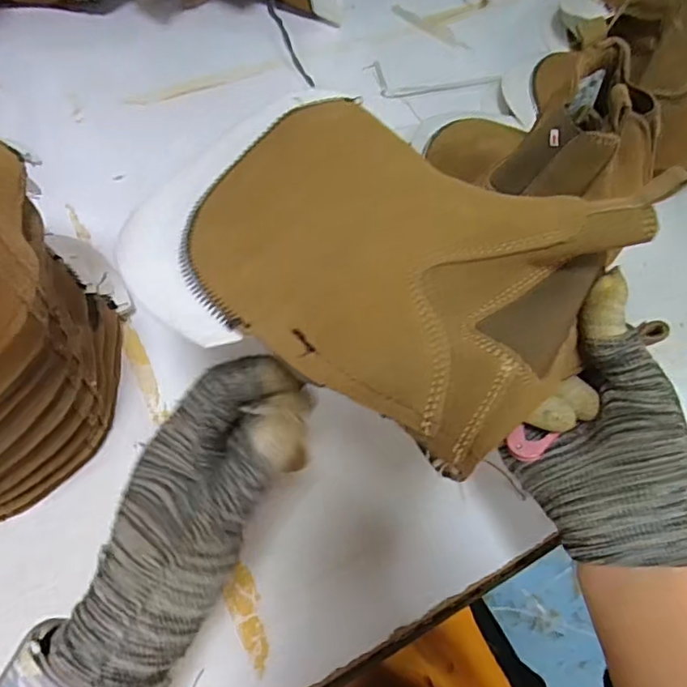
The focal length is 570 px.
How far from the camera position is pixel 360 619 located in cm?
35.1

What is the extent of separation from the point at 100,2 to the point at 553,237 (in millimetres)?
732

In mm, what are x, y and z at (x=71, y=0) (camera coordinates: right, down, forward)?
(-336, -424, 701)

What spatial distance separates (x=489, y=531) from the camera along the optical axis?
0.379 metres

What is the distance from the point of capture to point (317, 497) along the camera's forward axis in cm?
38.4

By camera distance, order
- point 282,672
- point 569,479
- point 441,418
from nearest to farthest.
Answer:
point 441,418 < point 569,479 < point 282,672

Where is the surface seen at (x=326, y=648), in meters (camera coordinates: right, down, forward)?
(-0.010, 0.184, 0.341)

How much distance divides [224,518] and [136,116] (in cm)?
51.8

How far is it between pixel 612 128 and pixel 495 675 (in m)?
0.445

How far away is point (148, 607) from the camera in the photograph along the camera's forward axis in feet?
0.745

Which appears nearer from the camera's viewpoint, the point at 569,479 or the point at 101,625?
the point at 101,625

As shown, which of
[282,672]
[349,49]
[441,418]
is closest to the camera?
[441,418]

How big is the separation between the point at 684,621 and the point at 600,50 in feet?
1.129

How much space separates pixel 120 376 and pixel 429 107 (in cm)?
44.5

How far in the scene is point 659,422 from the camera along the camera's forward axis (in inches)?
10.12

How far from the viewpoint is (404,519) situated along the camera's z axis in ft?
1.251

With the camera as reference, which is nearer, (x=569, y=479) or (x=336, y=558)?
(x=569, y=479)

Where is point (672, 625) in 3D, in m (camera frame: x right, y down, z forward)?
(0.157, 0.134, 0.270)

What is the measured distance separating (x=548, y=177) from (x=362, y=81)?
1.205 feet

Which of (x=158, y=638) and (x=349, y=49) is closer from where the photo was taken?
(x=158, y=638)

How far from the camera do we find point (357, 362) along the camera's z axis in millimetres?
234

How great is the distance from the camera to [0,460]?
0.304m

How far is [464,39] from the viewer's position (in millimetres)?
715
